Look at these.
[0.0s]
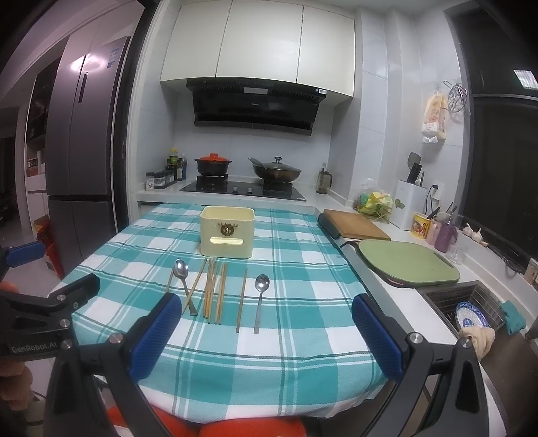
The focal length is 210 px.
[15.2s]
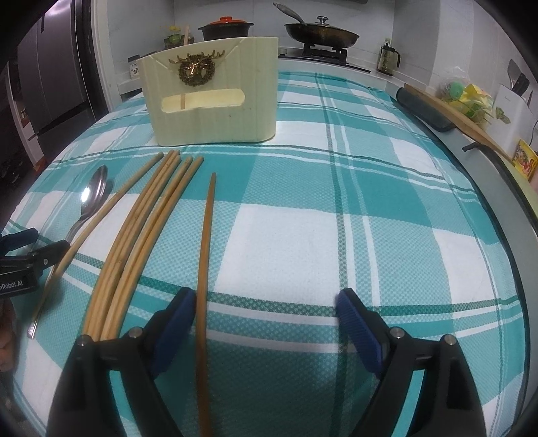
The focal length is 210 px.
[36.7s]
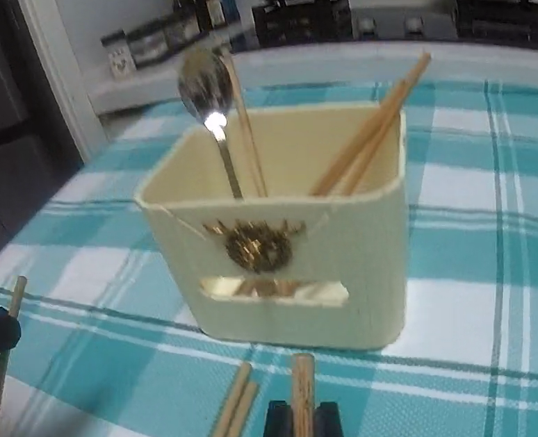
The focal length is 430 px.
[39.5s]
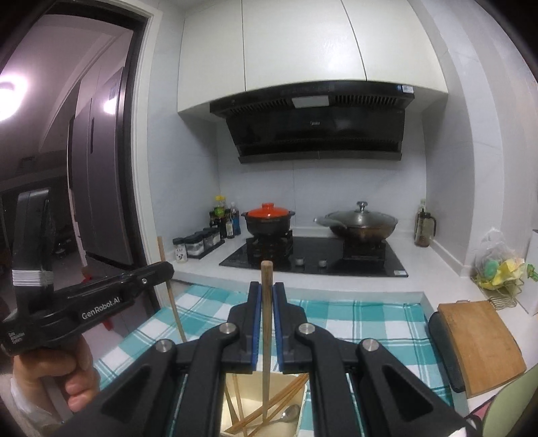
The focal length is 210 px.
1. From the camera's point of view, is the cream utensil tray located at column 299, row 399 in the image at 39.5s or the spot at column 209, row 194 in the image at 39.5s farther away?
The spot at column 209, row 194 in the image at 39.5s
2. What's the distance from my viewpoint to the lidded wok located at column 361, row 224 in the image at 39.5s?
0.713 m
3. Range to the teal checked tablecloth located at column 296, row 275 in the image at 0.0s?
0.568 m
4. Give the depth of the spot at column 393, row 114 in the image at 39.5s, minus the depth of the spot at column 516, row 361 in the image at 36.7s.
0.449 m
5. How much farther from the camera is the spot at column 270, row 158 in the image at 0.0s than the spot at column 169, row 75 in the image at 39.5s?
0.828 m
